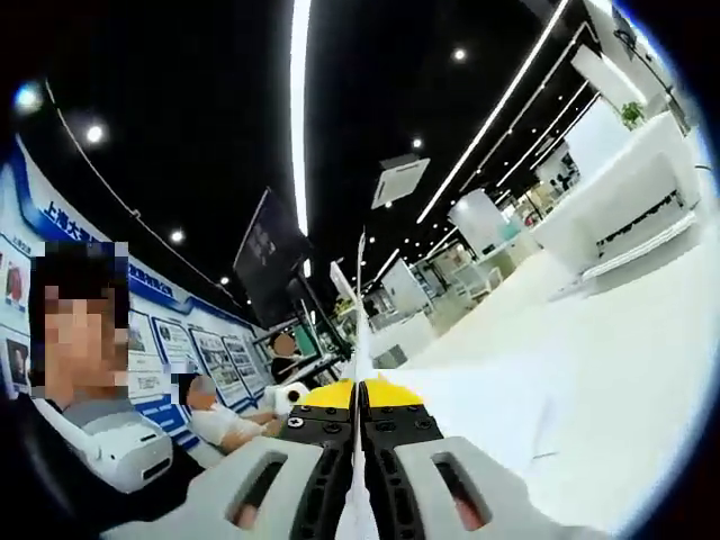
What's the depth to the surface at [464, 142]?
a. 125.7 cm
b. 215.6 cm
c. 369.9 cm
c
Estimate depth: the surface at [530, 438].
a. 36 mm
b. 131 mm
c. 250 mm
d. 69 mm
b
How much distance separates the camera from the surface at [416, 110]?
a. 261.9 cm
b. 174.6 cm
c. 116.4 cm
a
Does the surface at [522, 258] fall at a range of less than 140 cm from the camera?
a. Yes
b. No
b
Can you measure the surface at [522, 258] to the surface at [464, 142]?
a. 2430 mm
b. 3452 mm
a
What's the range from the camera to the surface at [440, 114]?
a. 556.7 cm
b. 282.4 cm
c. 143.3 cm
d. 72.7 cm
b
